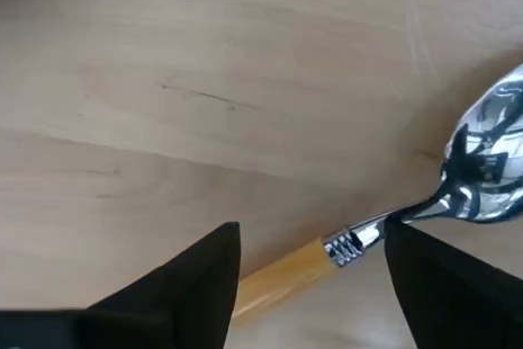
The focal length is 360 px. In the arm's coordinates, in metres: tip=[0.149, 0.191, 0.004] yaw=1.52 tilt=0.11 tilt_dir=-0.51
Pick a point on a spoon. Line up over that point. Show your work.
Spoon: at (512, 94)
Spot straight below the gripper: (313, 219)
Gap right in the picture ≈ 0.051 m
Gap up in the picture ≈ 0.042 m
Picture right, in the arm's axes = (cos(yaw), sin(yaw)) = (cos(1.52), sin(1.52)) = (0.051, 0.999)
Picture up, in the arm's axes = (-sin(yaw), cos(yaw)) = (-0.999, 0.051)
Move = gap right × picture right + gap up × picture up = 0.051 × (0.051, 0.999) + 0.042 × (-0.999, 0.051) = (-0.039, 0.053) m
New position = tip + move = (0.149, 0.191) + (-0.039, 0.053) = (0.110, 0.244) m
Length of the move = √((-0.039)² + 0.053²) = 0.066 m
Lined up to begin with (within 0.02 m)? 0.066 ≥ 0.02, so no
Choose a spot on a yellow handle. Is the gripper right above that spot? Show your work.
Yellow handle: at (281, 278)
Spot straight below the gripper: (313, 219)
Gap right in the picture ≈ -0.009 m
Gap up in the picture ≈ -0.017 m
Picture right, in the arm's axes = (cos(yaw), sin(yaw)) = (cos(1.52), sin(1.52)) = (0.051, 0.999)
Picture up, in the arm's axes = (-sin(yaw), cos(yaw)) = (-0.999, 0.051)
Move = gap right × picture right + gap up × picture up = -0.009 × (0.051, 0.999) + (-0.017) × (-0.999, 0.051) = (0.017, -0.010) m
New position = tip + move = (0.149, 0.191) + (0.017, -0.010) = (0.166, 0.181) m
Length of the move = √(0.017² + (-0.010)²) = 0.01972 m
Lined up (within 0.02 m)? 0.01972 < 0.02, so yes
